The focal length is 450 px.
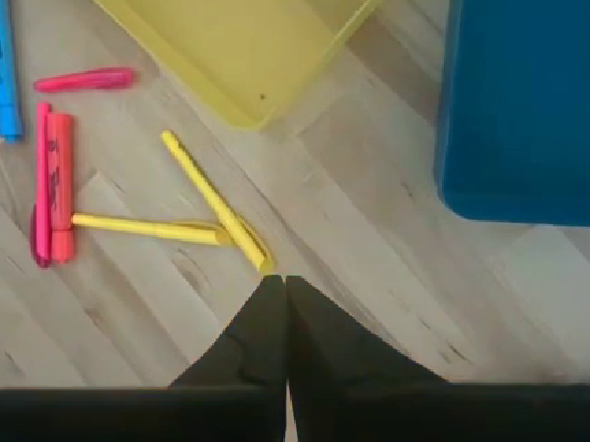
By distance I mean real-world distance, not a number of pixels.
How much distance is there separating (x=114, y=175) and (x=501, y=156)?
11.23 inches

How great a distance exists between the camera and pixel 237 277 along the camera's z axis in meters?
0.34

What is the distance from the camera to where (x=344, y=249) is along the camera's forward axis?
33.3 cm

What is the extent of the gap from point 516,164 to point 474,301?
0.10 m

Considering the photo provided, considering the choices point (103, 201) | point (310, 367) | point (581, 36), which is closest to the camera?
point (310, 367)

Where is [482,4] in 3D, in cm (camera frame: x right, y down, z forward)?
(12.1, -14.1, 30.3)

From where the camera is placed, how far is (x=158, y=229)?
0.34 metres

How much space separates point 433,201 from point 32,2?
0.35m

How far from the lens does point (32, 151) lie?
347 millimetres

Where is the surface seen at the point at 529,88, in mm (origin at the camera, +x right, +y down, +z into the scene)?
(152, -87, 307)

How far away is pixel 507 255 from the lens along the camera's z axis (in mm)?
323

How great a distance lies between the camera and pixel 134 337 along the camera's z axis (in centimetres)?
36.0

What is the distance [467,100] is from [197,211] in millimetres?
206

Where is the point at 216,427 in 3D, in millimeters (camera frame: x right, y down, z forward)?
(-6, 16, 35)

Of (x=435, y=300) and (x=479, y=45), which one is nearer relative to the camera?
(x=479, y=45)

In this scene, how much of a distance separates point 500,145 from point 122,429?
12.76 inches

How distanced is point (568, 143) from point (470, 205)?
90 millimetres

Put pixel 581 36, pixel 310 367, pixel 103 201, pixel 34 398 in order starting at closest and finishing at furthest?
pixel 34 398
pixel 310 367
pixel 581 36
pixel 103 201

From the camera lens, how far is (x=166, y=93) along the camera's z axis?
0.33m

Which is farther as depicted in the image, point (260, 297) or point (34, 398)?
point (260, 297)

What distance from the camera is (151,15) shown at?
1.063ft

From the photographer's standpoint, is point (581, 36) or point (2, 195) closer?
point (581, 36)

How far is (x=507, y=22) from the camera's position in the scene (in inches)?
11.93
